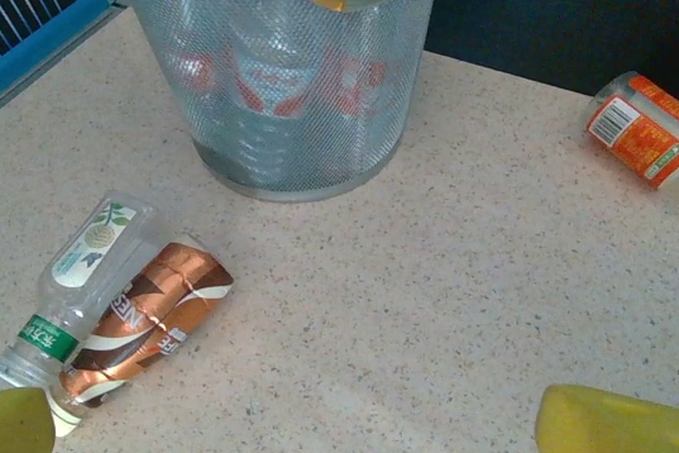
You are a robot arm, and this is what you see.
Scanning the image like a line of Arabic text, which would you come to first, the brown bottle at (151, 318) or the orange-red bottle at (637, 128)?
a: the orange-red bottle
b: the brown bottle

a

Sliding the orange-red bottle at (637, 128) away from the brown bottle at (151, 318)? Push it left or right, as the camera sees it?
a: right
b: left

a

